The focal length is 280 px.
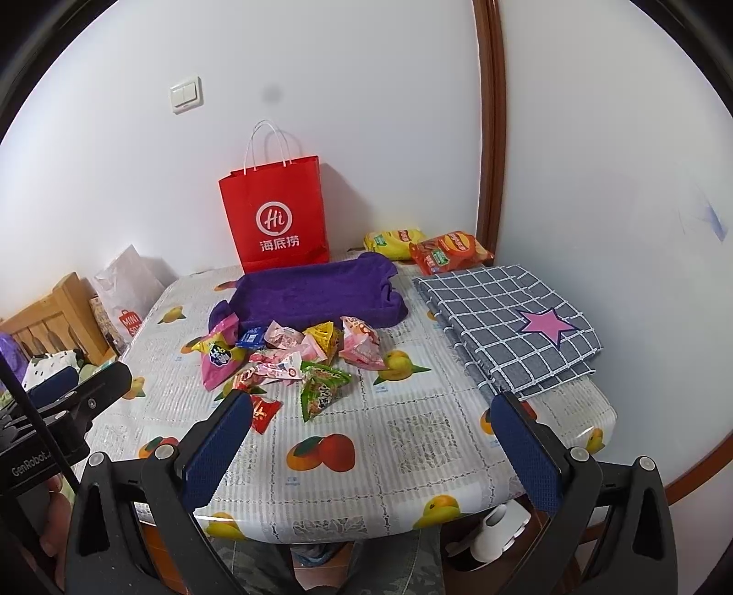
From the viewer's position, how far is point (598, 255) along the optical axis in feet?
1.33

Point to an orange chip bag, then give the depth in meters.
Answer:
(451, 252), 0.640 meters

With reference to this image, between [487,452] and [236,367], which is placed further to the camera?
[236,367]

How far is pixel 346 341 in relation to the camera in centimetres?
42.5

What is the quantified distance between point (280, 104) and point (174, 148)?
311 mm

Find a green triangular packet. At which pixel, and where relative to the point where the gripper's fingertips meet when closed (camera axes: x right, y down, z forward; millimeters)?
[321, 389], offset (-65, 61, 211)

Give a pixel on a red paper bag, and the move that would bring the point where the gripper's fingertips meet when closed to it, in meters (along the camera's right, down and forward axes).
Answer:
(277,220), offset (-0.218, -0.247, 0.471)

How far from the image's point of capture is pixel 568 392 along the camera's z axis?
0.34 metres

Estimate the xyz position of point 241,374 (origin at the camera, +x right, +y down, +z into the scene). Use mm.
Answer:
(-204, 98, 400)

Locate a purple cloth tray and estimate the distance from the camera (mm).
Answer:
(312, 293), 599 mm

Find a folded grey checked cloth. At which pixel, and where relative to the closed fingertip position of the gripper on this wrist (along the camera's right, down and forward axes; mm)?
(509, 316), offset (243, -28, 332)

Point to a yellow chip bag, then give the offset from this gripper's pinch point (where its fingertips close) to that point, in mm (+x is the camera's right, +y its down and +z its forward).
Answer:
(394, 240), offset (57, -220, 583)

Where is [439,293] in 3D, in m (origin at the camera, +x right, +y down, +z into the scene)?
(0.125, -0.034, 0.517)

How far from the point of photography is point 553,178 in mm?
485

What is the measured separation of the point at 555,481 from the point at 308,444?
312 mm

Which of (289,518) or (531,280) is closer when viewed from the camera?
(289,518)

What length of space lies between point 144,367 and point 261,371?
11.69 inches

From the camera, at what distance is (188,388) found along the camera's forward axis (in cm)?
38.7

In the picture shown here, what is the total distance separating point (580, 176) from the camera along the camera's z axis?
0.40m

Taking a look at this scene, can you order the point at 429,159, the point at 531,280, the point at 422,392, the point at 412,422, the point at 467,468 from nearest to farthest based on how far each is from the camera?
the point at 467,468 < the point at 412,422 < the point at 422,392 < the point at 531,280 < the point at 429,159

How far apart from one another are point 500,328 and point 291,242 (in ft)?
1.63

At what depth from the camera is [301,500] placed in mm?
253

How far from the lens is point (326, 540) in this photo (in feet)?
0.76
